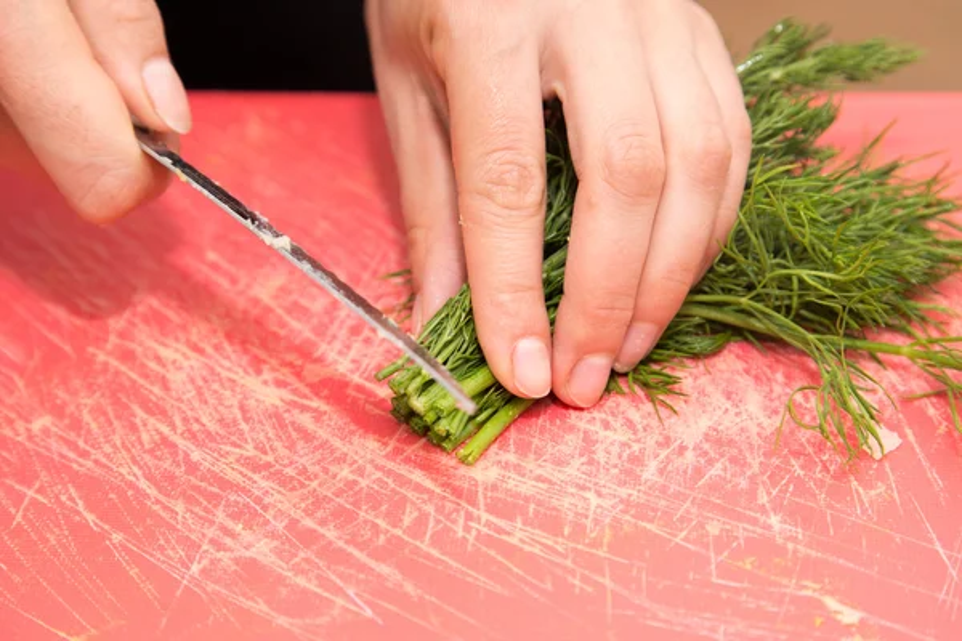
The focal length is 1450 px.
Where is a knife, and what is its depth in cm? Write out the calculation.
Location: (303, 263)
Edges: (133, 129), (476, 407)
Size in the image = sqrt((476 - 133)^2 + (407 - 129)^2) = 442 px
Physical size ≈ 10.5 cm
Distance = focal length * physical size / size in the image = 1450 * 10.5 / 442 = 34.4 cm
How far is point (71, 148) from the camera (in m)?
0.348
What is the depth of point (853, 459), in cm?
34.6
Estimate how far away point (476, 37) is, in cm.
34.9
